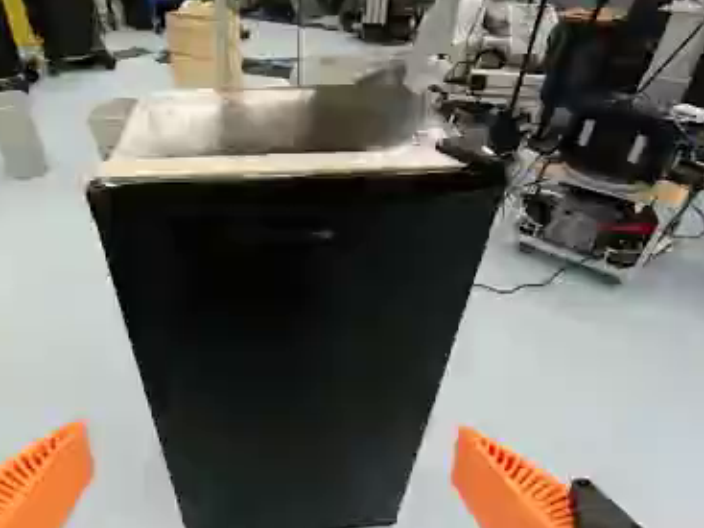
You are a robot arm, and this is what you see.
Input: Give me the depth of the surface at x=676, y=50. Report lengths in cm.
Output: 178 cm from the camera.
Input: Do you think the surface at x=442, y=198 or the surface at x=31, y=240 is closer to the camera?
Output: Going with the surface at x=442, y=198.
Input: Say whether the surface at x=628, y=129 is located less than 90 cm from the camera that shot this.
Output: No
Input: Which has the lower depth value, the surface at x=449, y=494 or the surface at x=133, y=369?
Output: The surface at x=449, y=494, I think.
